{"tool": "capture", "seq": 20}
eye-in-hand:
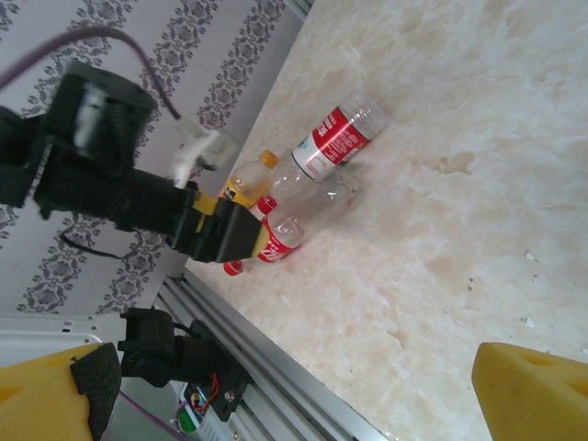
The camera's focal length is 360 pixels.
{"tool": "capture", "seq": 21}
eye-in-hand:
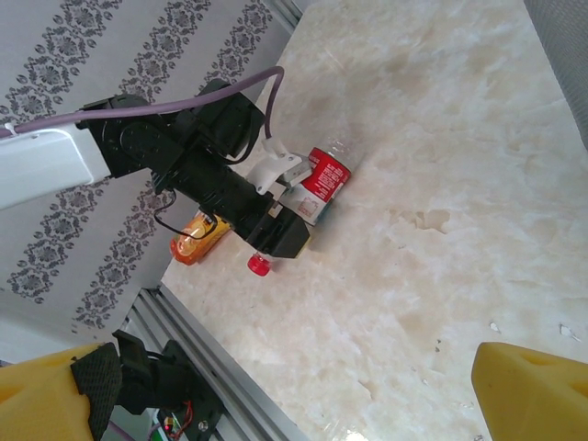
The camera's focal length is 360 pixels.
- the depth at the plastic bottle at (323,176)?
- 473 millimeters
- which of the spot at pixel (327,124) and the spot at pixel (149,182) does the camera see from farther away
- the spot at pixel (149,182)
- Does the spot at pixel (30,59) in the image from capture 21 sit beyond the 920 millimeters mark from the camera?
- nope
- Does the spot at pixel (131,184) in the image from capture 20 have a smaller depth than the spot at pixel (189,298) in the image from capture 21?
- yep
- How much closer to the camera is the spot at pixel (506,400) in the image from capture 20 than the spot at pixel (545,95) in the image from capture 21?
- 289 millimeters
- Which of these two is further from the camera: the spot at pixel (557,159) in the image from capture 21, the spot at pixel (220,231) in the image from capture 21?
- the spot at pixel (220,231) in the image from capture 21
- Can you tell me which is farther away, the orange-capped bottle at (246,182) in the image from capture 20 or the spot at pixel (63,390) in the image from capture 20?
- the orange-capped bottle at (246,182) in the image from capture 20
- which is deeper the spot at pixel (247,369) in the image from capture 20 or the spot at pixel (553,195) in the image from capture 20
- the spot at pixel (247,369) in the image from capture 20
